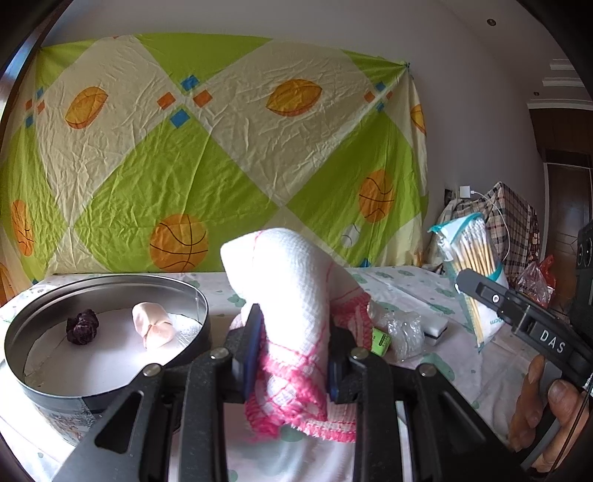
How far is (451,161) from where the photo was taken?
0.717 metres

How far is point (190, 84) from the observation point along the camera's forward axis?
387 millimetres

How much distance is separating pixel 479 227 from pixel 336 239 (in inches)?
19.46

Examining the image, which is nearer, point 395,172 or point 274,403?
point 274,403

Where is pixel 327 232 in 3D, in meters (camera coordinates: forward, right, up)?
(0.614, 0.104, 0.059)

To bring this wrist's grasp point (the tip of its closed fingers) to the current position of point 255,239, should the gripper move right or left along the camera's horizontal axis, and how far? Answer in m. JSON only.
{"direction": "left", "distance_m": 0.019}

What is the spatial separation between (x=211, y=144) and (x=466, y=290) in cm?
51.9

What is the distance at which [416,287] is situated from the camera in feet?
1.608

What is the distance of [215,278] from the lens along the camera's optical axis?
0.511 m

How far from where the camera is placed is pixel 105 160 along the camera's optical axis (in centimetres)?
36.4

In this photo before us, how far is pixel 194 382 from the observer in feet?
0.195

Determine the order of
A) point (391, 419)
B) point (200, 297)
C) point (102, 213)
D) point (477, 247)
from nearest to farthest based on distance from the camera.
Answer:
point (391, 419)
point (477, 247)
point (200, 297)
point (102, 213)

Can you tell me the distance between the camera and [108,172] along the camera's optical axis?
0.375 m

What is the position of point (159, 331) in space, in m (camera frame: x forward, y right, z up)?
(0.222, -0.152, -0.091)

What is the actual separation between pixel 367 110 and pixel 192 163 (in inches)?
19.83

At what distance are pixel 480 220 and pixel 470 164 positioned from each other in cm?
103.3

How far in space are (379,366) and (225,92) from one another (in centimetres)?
57.9

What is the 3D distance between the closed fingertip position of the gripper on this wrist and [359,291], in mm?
46

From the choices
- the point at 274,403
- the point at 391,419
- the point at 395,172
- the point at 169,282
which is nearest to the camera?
the point at 391,419

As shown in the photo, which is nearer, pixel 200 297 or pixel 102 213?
pixel 200 297

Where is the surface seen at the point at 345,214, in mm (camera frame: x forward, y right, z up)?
(613, 156, 110)

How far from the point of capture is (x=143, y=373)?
0.061 m

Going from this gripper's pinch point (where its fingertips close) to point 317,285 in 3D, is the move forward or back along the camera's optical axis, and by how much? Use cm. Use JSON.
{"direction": "back", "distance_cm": 3.2}

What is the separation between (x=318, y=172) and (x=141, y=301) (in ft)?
1.594

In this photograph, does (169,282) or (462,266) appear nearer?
(462,266)

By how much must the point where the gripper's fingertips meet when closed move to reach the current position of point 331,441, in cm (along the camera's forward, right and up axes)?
(0.0, 3.3, -11.3)

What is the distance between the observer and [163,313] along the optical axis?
0.236m
